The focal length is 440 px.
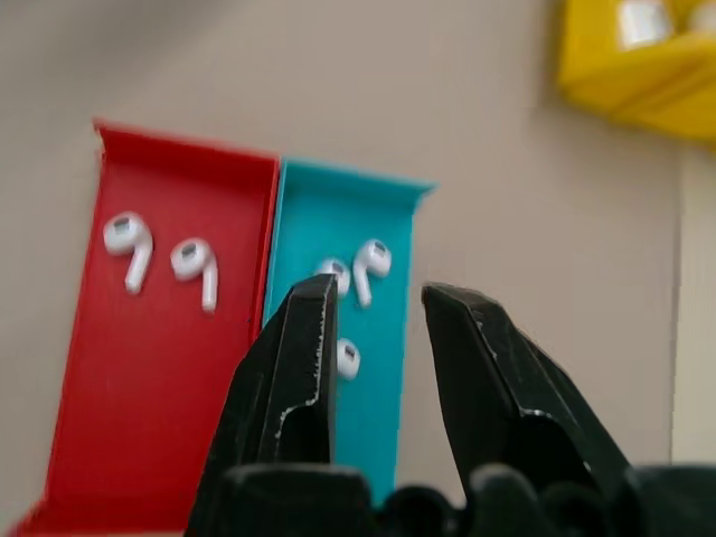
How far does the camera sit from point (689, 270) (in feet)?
0.911

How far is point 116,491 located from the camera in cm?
17.6

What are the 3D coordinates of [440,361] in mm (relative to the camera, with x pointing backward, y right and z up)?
(-90, 18, -19)

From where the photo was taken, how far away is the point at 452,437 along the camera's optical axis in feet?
0.270

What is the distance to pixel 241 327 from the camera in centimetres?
19.7

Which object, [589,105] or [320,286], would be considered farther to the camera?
[589,105]

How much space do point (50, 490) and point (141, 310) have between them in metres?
0.076

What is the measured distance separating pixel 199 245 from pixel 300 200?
0.051m

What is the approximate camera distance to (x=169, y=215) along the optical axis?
0.198 meters

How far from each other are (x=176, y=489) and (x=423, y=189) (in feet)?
0.554

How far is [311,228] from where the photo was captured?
0.213 meters

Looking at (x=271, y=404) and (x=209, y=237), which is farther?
(x=209, y=237)

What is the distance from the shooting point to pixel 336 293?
8.7 cm

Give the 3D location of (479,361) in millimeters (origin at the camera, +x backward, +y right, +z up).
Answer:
(-70, 20, -15)

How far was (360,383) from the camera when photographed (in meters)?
0.209

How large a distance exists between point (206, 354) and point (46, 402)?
6.4cm

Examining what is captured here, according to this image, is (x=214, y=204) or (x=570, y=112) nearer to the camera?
(x=214, y=204)
